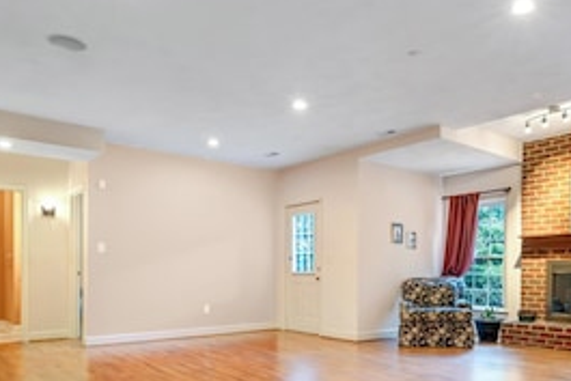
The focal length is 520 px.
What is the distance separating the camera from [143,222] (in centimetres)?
699

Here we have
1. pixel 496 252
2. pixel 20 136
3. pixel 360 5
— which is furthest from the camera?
pixel 496 252

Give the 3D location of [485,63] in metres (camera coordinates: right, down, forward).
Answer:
(1.61, -0.96, 4.11)

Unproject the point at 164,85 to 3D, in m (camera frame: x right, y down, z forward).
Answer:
(-0.97, -0.84, 4.86)

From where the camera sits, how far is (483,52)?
393cm

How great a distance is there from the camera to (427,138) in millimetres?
5899

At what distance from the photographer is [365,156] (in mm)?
6718

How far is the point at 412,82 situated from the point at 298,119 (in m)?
1.48

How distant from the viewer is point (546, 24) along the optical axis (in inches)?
136

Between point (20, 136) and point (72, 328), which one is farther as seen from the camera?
point (72, 328)

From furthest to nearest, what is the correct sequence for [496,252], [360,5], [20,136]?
[496,252], [20,136], [360,5]

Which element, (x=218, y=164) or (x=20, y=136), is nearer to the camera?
(x=20, y=136)

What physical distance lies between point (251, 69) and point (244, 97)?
0.67 meters

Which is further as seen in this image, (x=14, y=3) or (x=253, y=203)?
(x=253, y=203)

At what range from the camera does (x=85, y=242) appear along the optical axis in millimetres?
6625

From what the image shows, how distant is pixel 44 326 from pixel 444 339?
5.19 meters

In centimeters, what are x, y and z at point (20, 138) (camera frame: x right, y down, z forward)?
(-258, -43, 578)

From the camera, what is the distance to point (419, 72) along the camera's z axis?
438 centimetres

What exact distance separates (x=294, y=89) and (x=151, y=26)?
56.3 inches

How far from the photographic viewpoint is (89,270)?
21.4 ft

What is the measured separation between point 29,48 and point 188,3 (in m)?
1.46

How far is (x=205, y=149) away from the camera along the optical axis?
23.4ft

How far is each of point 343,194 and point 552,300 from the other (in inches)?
118
